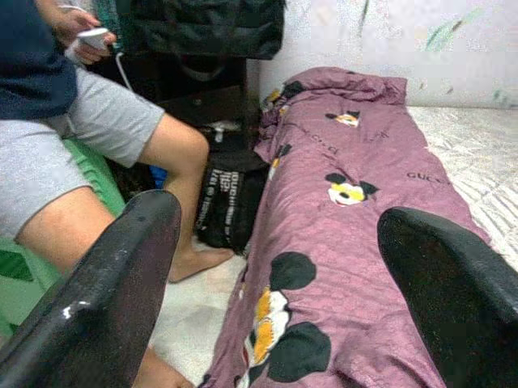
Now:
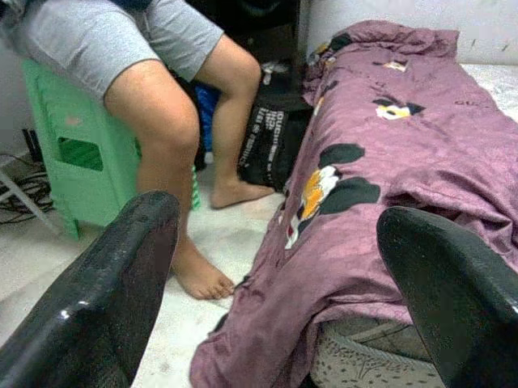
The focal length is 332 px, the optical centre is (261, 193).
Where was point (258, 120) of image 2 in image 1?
[212, 182]
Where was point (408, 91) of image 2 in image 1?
[361, 161]
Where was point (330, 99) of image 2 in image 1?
[283, 173]
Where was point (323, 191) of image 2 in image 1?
[273, 331]
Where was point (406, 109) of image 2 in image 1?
[360, 189]
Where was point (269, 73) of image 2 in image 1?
[220, 131]
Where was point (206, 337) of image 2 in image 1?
out of view
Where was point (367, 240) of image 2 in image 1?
out of view
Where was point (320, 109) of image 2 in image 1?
[274, 182]
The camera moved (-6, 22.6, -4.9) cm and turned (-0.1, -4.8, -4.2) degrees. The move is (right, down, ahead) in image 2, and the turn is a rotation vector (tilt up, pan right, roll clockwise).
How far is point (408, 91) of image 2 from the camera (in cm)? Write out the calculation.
In image 1: (361, 161)
Lens distortion: small
Without the rotation = (361, 161) rotated by (0.1, 4.8, 4.2) degrees = (394, 168)
Disparity in y = 168 − 91 = 77 px
Pixels from centre = 168 − 193 = -25 px
Depth = (focal length × move down − pixels from centre × move ahead) / disparity = (332 × 22.6 − (-25) × (-4.9)) / 77 = (7503.2 − 122.5) / 77 = 7380.7 / 77 = 95.9 cm
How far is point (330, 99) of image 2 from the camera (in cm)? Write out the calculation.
In image 1: (283, 173)
Lens distortion: small
Without the rotation = (283, 173) rotated by (0.1, 4.8, 4.2) degrees = (313, 175)
Disparity in y = 175 − 99 = 76 px
Pixels from centre = 175 − 193 = -18 px
Depth = (focal length × move down − pixels from centre × move ahead) / disparity = (332 × 22.6 − (-18) × (-4.9)) / 76 = (7503.2 − 88.2) / 76 = 7415 / 76 = 97.6 cm
